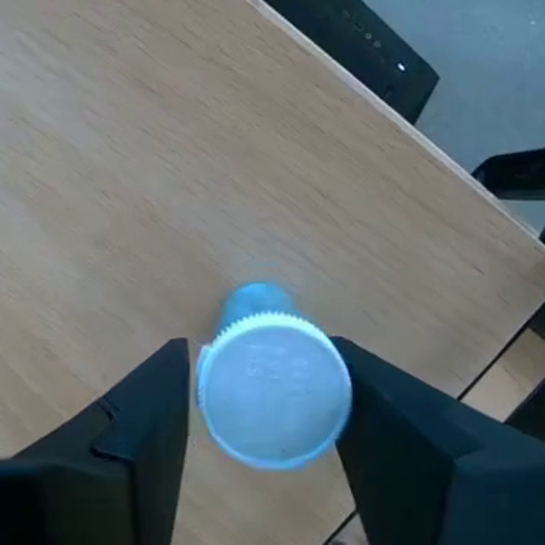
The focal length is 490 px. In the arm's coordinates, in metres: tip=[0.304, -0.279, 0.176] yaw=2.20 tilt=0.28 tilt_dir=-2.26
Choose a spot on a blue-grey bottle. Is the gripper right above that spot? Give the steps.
Blue-grey bottle: pixel (271, 385)
Going straight down, the gripper lands at: (264, 355)
Gap right in the image ≈ 0.000 m
Gap up in the image ≈ 0.002 m
Image right, in the arm's axes = (cos(yaw), sin(yaw)) = (cos(2.20), sin(2.20)) = (-0.589, 0.808)
Image up, in the arm's axes = (-sin(yaw), cos(yaw)) = (-0.808, -0.589)
Move = gap right * image right + gap up * image up = 0.000 * (-0.589, 0.808) + 0.002 * (-0.808, -0.589) = (-0.002, -0.001) m
Target = tip + move = (0.304, -0.279) + (-0.002, -0.001) = (0.302, -0.280) m
Distance to move = sqrt((-0.002)^2 + (-0.001)^2) = 0.002 m
Lined up (within 0.02 m)? 0.002 < 0.02, so yes
